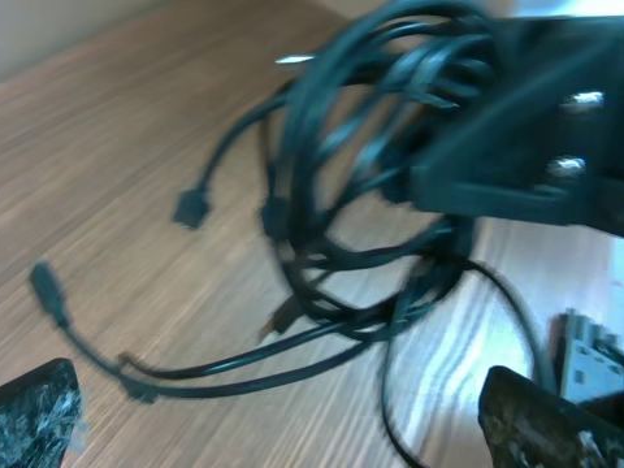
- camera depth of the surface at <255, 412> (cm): 36.4
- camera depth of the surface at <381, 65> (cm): 10.9
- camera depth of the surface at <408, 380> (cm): 42.3
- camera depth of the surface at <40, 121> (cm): 47.6
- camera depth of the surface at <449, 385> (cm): 43.2
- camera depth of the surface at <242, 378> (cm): 37.7
